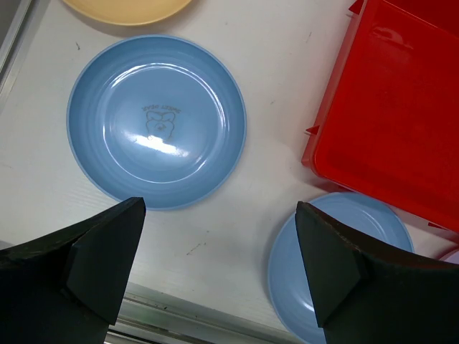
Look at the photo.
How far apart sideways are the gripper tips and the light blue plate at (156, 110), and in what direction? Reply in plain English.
The TCP must translate sideways to align with the light blue plate at (156, 110), by 8.3 cm to the left.
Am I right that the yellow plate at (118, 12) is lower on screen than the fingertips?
No.
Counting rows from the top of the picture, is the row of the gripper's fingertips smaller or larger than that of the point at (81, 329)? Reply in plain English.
The row number is smaller for the gripper's fingertips.
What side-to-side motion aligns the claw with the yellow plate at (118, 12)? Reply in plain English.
Compared with the fingertips, the yellow plate at (118, 12) sits off to the side by 12.6 cm to the left.
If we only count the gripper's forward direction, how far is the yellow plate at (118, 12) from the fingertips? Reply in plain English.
The approach depth from the fingertips to the yellow plate at (118, 12) is about 27.0 cm.
